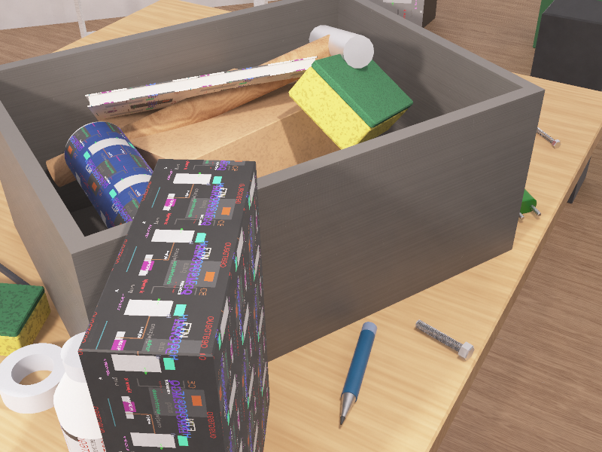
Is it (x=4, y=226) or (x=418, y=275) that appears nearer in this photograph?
(x=418, y=275)

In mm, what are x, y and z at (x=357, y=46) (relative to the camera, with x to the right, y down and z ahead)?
(46, -148, 602)

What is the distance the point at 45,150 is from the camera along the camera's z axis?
70.8cm

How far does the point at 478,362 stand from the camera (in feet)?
1.978

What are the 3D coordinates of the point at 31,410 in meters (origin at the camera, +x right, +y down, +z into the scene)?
(-0.205, 0.140, 0.554)

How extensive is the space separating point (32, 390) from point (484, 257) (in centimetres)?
41.0

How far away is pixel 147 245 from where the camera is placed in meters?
0.368

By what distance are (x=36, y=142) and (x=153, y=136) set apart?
0.490 ft

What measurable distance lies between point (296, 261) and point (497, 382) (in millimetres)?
1185

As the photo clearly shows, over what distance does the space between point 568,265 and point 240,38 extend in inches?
55.93

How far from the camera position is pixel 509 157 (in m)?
0.625

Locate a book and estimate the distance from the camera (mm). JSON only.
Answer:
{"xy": [190, 88], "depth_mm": 576}

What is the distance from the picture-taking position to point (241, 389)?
1.315ft

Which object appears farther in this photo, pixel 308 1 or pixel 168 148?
pixel 308 1

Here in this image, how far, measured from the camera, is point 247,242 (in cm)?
40.7

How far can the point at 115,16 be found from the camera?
3.357 meters

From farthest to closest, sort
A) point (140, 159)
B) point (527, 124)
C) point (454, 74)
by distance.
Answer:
point (454, 74), point (527, 124), point (140, 159)

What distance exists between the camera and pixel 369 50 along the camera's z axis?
1.988 feet
